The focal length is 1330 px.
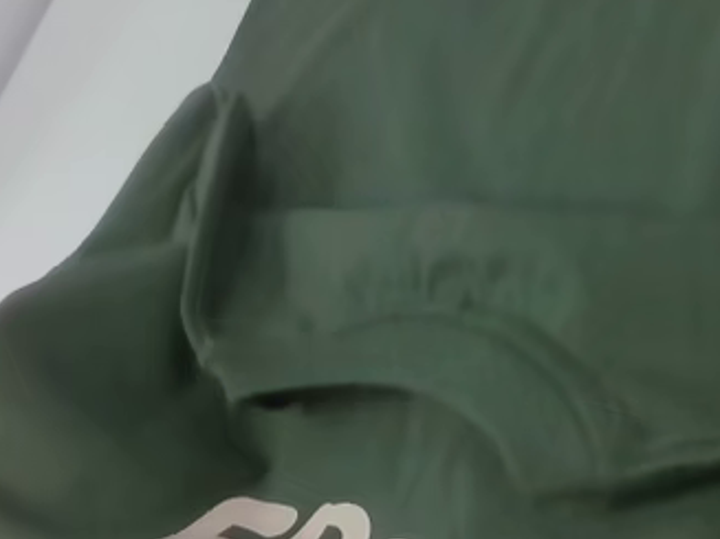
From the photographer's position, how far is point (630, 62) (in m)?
0.40

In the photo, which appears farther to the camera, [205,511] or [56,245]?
[56,245]

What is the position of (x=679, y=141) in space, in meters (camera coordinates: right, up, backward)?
(0.087, 0.035, -0.362)

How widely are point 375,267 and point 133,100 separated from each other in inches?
13.87

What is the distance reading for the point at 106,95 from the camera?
0.80 m

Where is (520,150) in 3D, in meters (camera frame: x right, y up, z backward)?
(0.050, 0.037, -0.419)

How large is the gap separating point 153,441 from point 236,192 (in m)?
0.12

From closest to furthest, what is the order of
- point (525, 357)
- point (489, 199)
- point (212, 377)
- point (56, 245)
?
point (525, 357), point (489, 199), point (212, 377), point (56, 245)

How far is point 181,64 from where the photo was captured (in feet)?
2.38

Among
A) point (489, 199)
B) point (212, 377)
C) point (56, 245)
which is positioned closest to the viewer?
point (489, 199)

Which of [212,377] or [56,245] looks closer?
[212,377]

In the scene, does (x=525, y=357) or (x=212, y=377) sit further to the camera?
(x=212, y=377)

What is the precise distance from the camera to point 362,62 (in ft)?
1.75

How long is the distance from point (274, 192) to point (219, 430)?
0.341ft

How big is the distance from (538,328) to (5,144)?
630mm

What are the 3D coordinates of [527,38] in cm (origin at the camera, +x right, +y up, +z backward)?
(5.6, 7.7, -45.1)

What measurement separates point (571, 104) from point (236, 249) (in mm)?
164

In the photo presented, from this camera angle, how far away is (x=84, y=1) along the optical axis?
94.5 centimetres

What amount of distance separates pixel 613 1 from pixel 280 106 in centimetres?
18.1

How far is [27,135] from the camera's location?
2.925ft

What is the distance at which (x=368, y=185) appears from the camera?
0.48 meters

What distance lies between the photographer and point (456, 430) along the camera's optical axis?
37.4 centimetres

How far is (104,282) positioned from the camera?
0.51m
